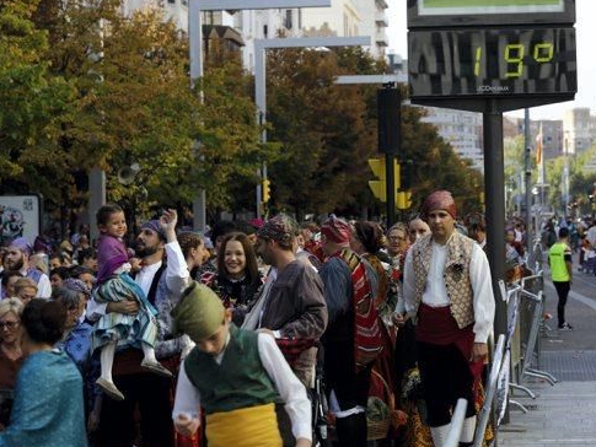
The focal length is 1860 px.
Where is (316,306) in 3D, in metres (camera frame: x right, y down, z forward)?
(0.10, 0.44, 9.90)

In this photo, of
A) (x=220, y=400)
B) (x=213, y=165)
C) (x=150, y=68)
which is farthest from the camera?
(x=213, y=165)

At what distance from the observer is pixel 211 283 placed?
37.8ft

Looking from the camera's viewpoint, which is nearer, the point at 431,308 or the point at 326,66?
the point at 431,308

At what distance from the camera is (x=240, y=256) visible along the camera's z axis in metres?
11.3

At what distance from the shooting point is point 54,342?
7.49 metres

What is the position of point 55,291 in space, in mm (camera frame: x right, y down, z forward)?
(-1477, 416, 11310)

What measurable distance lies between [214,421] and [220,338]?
37 cm

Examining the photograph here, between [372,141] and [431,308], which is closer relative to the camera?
[431,308]

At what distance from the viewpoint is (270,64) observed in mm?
69371

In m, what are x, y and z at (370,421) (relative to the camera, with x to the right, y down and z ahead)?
(0.49, 1.35, 12.66)

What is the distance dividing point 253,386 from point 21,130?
22.5 meters

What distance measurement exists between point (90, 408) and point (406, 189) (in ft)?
65.6

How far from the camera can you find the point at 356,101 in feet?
228

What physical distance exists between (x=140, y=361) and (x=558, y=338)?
16946mm

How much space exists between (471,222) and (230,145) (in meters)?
24.7

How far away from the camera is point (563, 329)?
94.9 feet

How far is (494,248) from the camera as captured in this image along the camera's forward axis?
14.3 metres

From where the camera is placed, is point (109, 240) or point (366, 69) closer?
point (109, 240)

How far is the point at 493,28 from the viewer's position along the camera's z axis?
14.2 metres

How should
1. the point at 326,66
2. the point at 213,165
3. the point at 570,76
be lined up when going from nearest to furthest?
1. the point at 570,76
2. the point at 213,165
3. the point at 326,66

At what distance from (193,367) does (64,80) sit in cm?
2314

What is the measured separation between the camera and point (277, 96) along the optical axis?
213 ft
